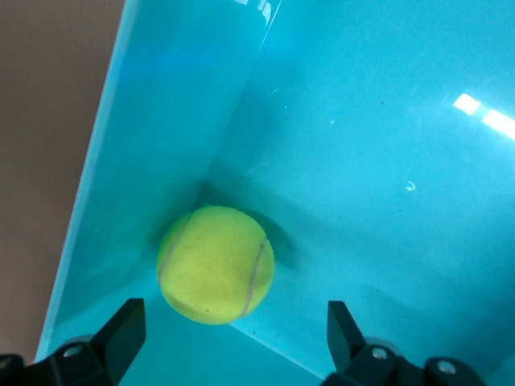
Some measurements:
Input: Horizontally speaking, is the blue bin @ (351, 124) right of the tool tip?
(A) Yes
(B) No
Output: (A)
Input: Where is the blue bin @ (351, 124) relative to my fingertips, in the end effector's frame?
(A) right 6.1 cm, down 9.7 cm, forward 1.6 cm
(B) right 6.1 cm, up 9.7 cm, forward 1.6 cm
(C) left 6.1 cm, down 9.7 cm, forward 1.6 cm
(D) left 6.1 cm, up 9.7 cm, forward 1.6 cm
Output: (B)
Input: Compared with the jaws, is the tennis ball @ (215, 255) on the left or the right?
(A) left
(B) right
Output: (A)
